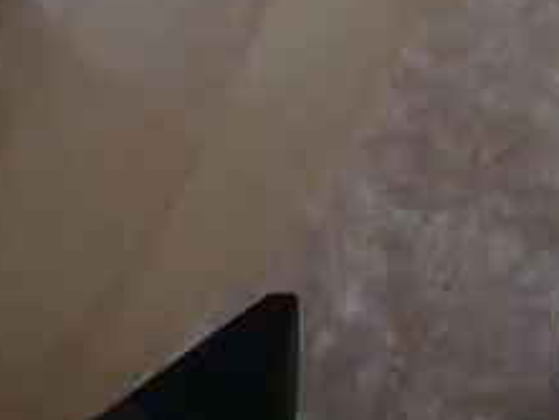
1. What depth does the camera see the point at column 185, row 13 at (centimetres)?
17.6 cm
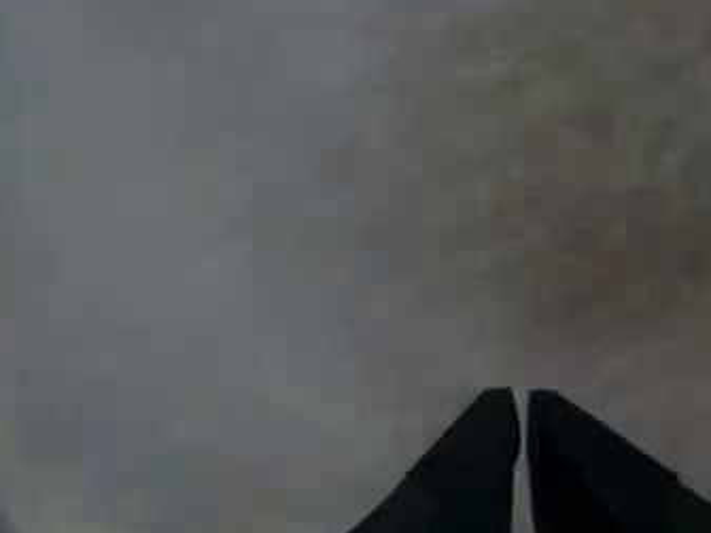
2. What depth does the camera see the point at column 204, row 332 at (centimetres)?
14.3 cm
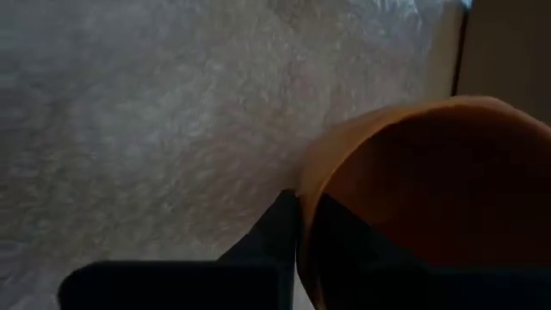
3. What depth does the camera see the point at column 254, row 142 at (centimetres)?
15.2 cm
